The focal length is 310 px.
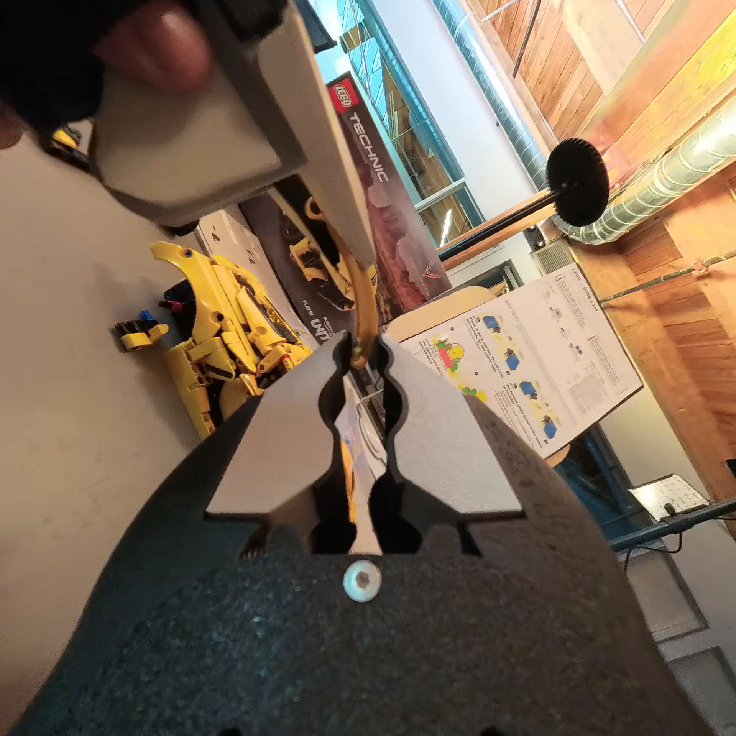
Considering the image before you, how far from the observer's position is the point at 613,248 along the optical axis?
3.452 metres

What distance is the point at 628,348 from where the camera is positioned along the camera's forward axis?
3509mm

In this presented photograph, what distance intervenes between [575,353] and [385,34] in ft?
18.023

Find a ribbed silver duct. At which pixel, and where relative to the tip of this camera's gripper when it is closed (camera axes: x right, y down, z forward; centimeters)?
[669, 187], offset (179.8, -106.3, 169.0)

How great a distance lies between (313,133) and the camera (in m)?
0.081

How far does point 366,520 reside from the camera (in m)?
0.391

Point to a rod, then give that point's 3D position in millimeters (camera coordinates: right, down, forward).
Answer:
(577, 183), at (990, -871, 1457)

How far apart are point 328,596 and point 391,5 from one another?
5.995m

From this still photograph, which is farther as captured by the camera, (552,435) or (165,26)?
(552,435)

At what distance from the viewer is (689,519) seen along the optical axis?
590 millimetres

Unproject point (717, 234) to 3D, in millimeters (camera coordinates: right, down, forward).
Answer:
(2577, -988, 2278)

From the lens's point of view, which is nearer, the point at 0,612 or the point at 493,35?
the point at 0,612

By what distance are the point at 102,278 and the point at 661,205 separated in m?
2.933

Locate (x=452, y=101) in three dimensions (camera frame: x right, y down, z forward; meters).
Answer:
(1.027, -3.254, 3.769)

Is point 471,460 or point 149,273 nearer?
point 471,460

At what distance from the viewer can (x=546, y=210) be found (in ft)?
8.395

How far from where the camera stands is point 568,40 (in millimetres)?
2906

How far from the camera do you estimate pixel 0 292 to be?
0.134 m

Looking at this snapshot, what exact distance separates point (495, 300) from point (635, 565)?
490.8 cm
